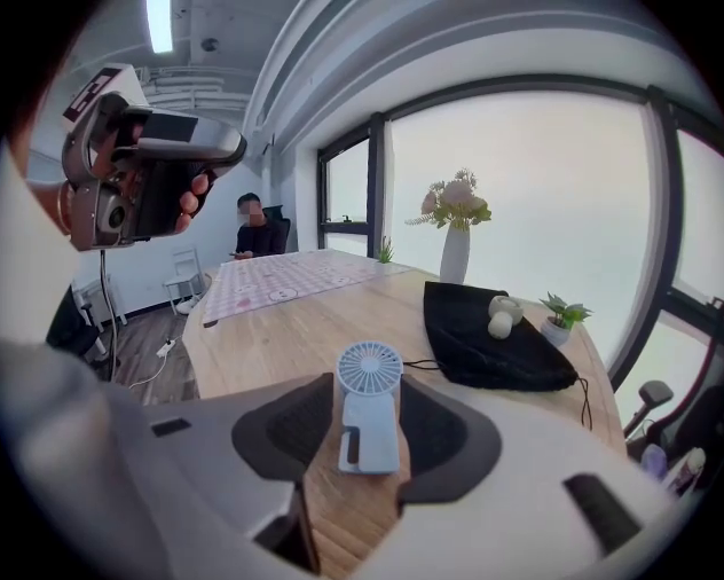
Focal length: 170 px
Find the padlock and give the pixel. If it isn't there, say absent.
absent
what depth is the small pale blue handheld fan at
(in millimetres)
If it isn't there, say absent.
144 millimetres.
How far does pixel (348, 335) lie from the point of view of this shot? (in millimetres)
290 millimetres.
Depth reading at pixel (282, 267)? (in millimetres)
728 millimetres.
